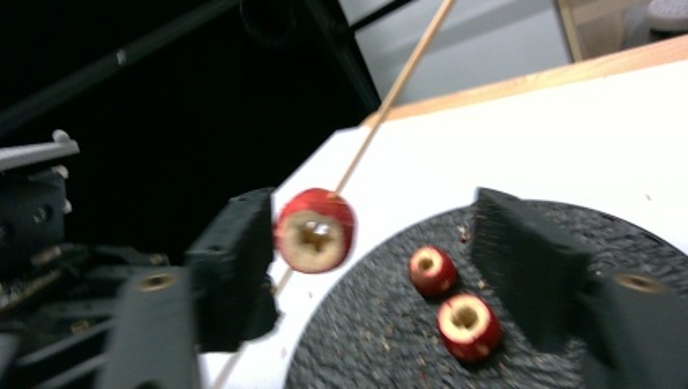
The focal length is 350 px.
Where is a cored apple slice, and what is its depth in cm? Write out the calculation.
Pixel: (317, 221)
Edges: (314, 188), (314, 273)
Span in pixels = 273 - 188 = 85 px
True span ≈ 3.1 cm
Depth = focal length × true span / span in pixels = 350 × 3.1 / 85 = 12.8 cm
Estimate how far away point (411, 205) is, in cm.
33.4
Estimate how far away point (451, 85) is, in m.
1.64
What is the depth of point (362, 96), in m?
1.60
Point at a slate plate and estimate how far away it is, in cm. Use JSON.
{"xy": [370, 346], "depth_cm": 21.3}
